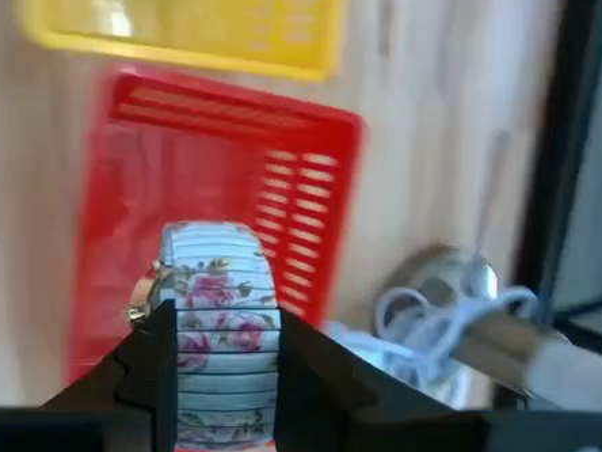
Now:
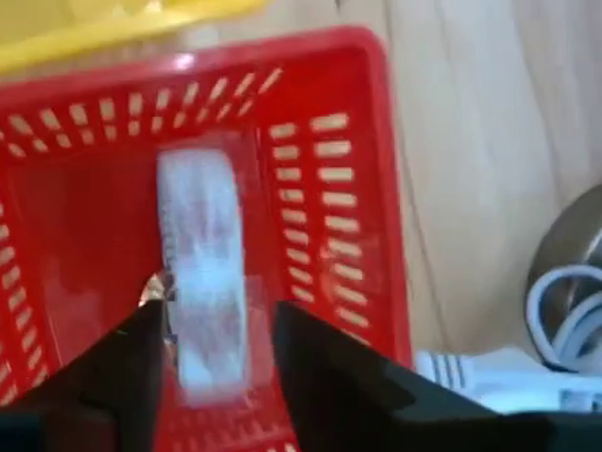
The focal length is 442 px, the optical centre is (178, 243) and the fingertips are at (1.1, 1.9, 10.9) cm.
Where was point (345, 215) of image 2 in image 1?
[313, 216]
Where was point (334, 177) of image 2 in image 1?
[313, 191]
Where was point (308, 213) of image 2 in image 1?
[285, 211]
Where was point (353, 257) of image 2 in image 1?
[309, 249]
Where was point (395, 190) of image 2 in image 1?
[349, 212]
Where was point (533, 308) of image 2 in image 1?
[381, 307]
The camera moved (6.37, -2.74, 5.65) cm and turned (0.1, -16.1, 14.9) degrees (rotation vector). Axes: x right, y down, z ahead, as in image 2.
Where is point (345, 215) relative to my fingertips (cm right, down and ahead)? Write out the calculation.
Match in image 1: (313, 216)
Lens distortion: small
With the camera's turn undone = (313, 216) rotated by (-0.1, 16.1, -14.9) degrees = (450, 157)
Disparity in x = 450 − 345 = 105 px
Pixels from centre = 450 − 178 = 272 px
Depth = (focal length × move right − pixels from centre × move ahead) / disparity = (442 × 6.37 − 272 × 5.65) / 105 = (2815.54 − 1536.8) / 105 = 1278.74 / 105 = 12.2 cm
Right of the camera = (x − centre x) × depth / focal length = (345 − 178) × 12.2 / 442 = 4.6 cm
Down from the camera = (y − centre y) × depth / focal length = (215 − 243) × 12.2 / 442 = -0.8 cm
From the fingertips = (right, down, depth) − fingertips = (4.6, -0.8, 12.2) − (1.1, 1.9, 10.9) = (3.5, -2.7, 1.3) cm
Between the fingers? no
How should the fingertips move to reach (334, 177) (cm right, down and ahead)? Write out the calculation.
Match in image 1: (313, 191)
Lens distortion: small
With the camera's turn undone = (313, 191) rotated by (-0.1, 16.1, -14.9) degrees = (443, 130)
Disparity in x = 443 − 334 = 109 px
Pixels from centre = 443 − 178 = 265 px
Depth = (focal length × move right − pixels from centre × move ahead) / disparity = (442 × 6.37 − 265 × 5.65) / 109 = (2815.54 − 1497.25) / 109 = 1318.29 / 109 = 12.1 cm
Right of the camera = (x − centre x) × depth / focal length = (334 − 178) × 12.1 / 442 = 4.3 cm
Down from the camera = (y − centre y) × depth / focal length = (177 − 243) × 12.1 / 442 = -1.8 cm
From the fingertips = (right, down, depth) − fingertips = (4.3, -1.8, 12.1) − (1.1, 1.9, 10.9) = (3.2, -3.7, 1.2) cm
Between the fingers? no
